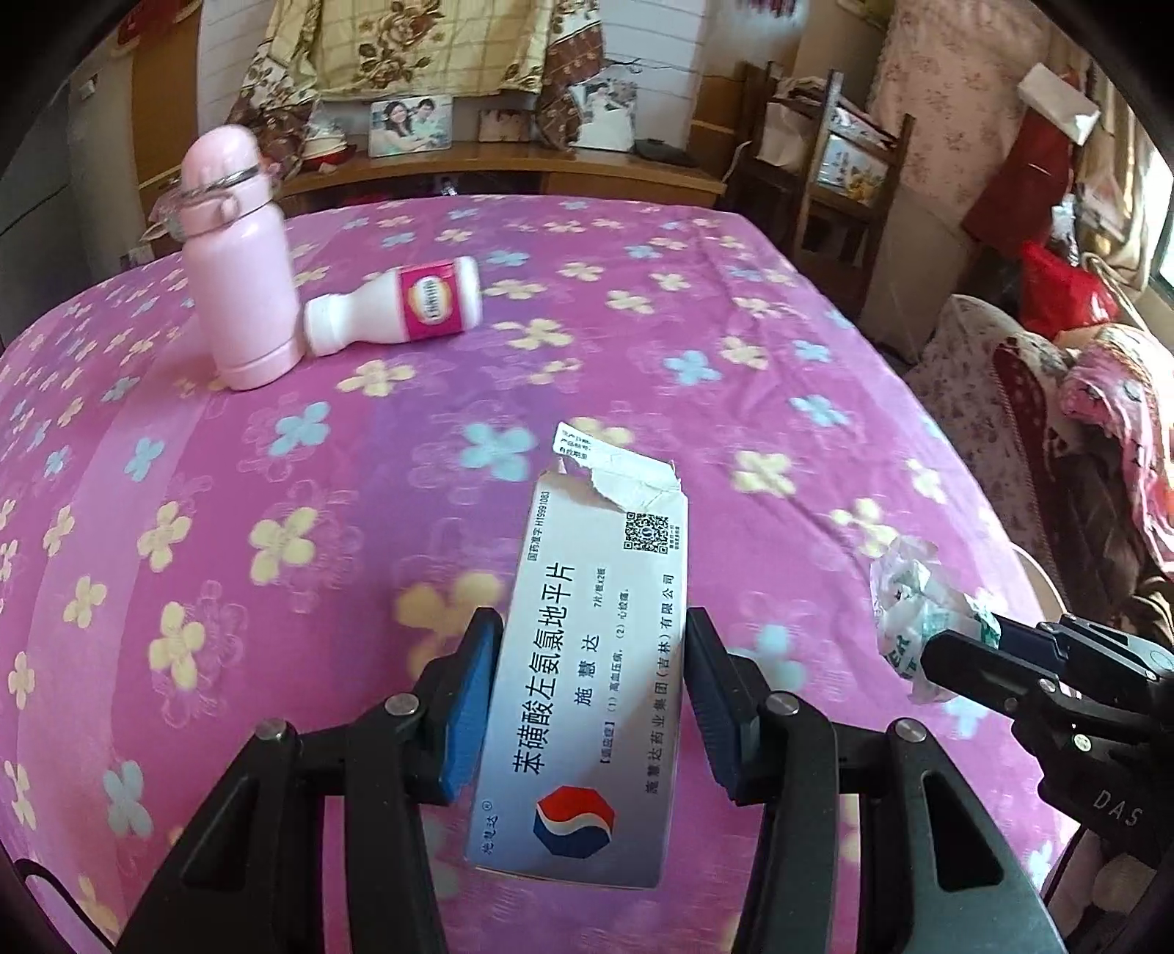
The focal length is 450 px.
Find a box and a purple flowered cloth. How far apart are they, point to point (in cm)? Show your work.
Box: at (572, 800), depth ≈ 8.3 cm
Purple flowered cloth: at (213, 561), depth ≈ 15.4 cm
Difference across the image ≈ 17.3 cm
Depth difference = 15.4 - 8.3 = 7.1 cm
Straight-line distance = √(difference across the image² + depth difference²) = √(17.3² + 7.1²) = 18.7 cm
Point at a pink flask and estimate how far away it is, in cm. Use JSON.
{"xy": [238, 266], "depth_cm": 16.5}
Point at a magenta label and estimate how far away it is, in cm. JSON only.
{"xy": [425, 286], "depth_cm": 23.1}
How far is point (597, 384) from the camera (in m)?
0.257
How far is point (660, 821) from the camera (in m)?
0.081
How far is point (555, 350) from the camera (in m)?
0.274
